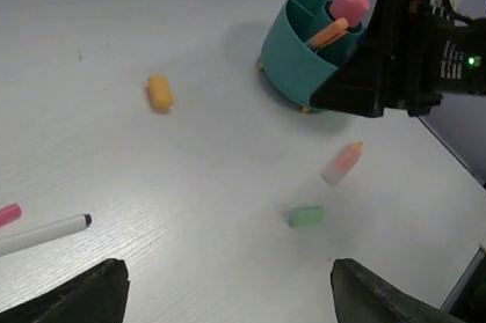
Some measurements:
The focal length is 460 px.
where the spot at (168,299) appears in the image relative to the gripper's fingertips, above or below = Below
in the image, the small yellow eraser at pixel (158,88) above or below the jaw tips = Above
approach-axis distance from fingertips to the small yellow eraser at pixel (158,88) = 36.9 cm
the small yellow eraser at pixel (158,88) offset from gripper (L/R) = Left: 9.5 cm
